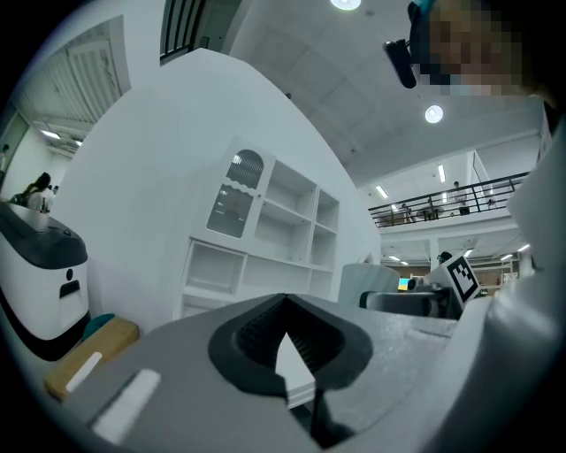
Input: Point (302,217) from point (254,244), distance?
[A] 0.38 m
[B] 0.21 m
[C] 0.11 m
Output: [A] 0.38 m
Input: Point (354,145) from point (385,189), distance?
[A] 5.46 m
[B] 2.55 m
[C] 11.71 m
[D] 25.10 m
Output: [B] 2.55 m
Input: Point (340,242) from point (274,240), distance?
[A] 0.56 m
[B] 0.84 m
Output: [B] 0.84 m
